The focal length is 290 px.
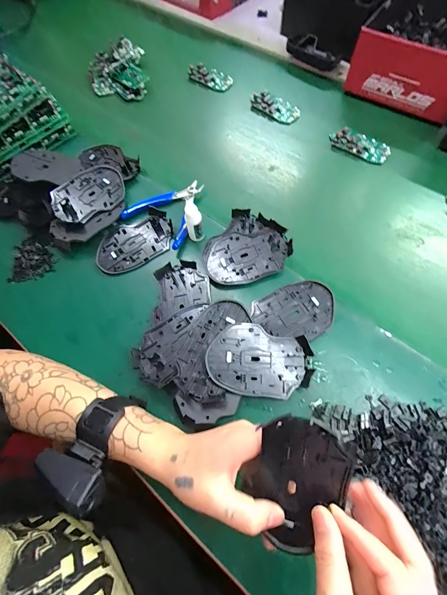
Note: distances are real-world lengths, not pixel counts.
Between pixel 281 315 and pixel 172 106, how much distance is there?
0.53 metres

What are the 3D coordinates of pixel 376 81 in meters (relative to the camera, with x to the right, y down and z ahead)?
(0.261, -0.368, 0.493)

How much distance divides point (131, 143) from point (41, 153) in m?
0.21

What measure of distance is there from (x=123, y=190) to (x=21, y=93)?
0.24 metres

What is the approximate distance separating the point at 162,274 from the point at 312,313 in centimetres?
20.2

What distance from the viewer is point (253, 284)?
37.8 cm

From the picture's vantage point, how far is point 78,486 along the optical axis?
0.803 ft

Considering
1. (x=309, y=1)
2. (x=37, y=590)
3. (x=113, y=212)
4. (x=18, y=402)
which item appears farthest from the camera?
(x=309, y=1)

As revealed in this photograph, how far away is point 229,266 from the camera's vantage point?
382mm

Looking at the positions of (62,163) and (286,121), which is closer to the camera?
(62,163)

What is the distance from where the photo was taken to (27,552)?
0.22 metres

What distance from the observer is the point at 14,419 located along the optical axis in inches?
11.29

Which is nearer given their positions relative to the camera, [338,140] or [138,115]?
[338,140]

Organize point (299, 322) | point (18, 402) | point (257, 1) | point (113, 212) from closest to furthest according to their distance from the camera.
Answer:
point (18, 402), point (299, 322), point (113, 212), point (257, 1)

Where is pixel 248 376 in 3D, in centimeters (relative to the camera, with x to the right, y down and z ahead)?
(2.8, 8.6, 31.6)

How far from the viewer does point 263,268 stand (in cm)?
38.1

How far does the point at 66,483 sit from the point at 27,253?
322mm

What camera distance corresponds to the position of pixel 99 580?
24.2 cm

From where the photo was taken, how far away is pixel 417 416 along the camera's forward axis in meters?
0.30

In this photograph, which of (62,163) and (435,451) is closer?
(435,451)

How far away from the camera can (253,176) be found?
475 millimetres

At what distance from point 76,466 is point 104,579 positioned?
9.4cm

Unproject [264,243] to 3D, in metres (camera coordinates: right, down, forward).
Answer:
(0.056, -0.073, 0.391)
